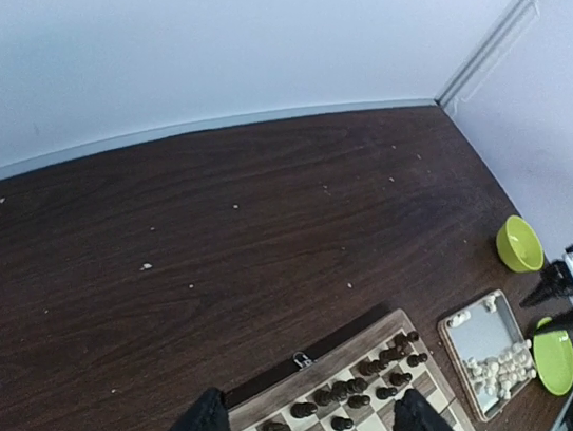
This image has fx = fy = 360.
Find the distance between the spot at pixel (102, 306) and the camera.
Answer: roughly 33.7 cm
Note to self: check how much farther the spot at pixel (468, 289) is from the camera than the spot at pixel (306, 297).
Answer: roughly 9.2 cm
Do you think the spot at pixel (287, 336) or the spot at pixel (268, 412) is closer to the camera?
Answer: the spot at pixel (268, 412)
